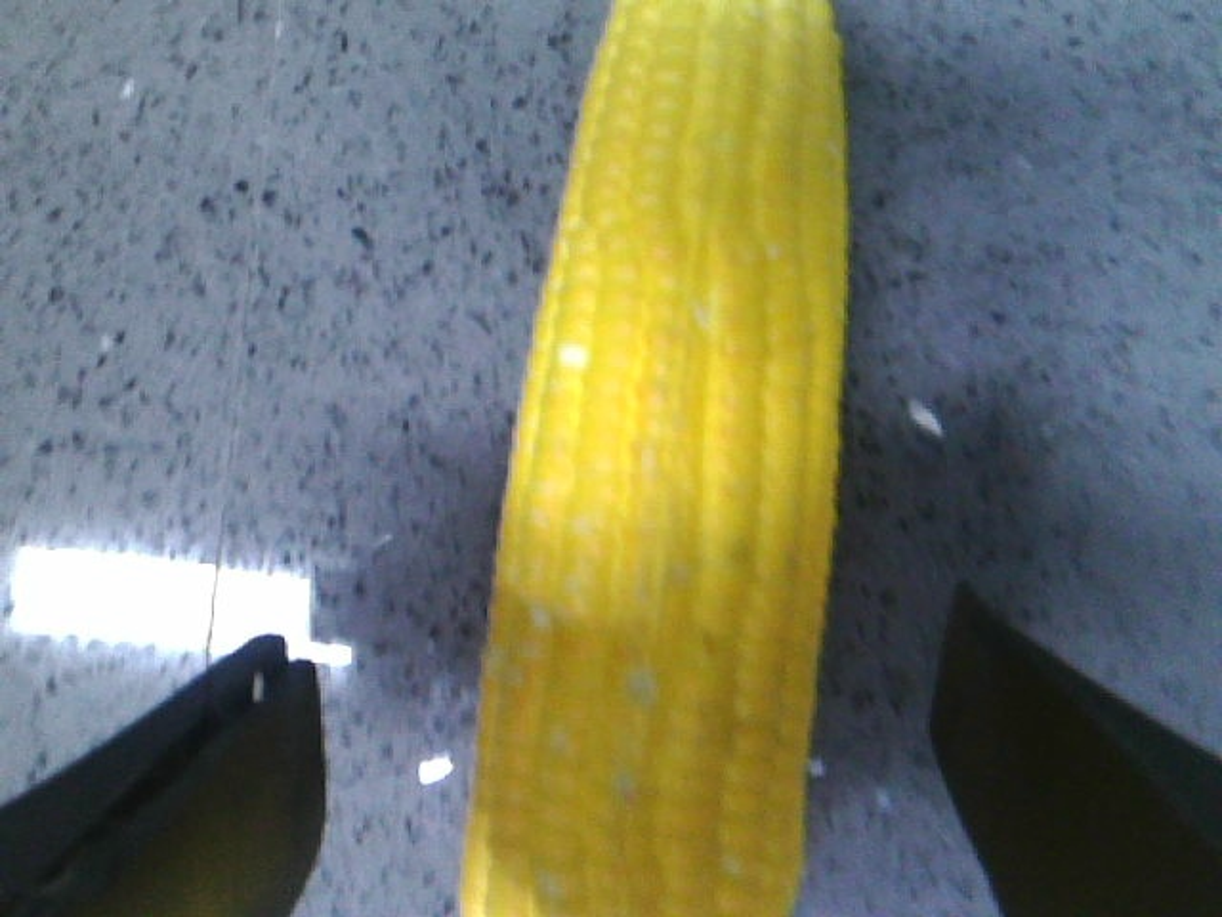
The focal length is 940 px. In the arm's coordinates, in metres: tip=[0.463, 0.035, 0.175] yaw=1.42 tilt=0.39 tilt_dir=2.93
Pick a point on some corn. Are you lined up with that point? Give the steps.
Corn: pixel (659, 593)
Going straight down, the gripper lands at: (627, 680)
Error right in the picture ≈ 0.004 m
Error up in the picture ≈ 0.012 m
Picture right, in the arm's axes = (cos(yaw), sin(yaw)) = (cos(1.42), sin(1.42)) = (0.150, 0.989)
Picture up, in the arm's axes = (-sin(yaw), cos(yaw)) = (-0.989, 0.150)
Move = error right · picture right + error up · picture up = 0.004 · (0.150, 0.989) + 0.012 · (-0.989, 0.150) = (-0.011, 0.006) m
Target = tip + move = (0.463, 0.035) + (-0.011, 0.006) = (0.452, 0.041) m
Length of the move = √((-0.011)² + 0.006²) = 0.013 m
Lined up (within 0.02 m)? 0.013 < 0.02, so yes
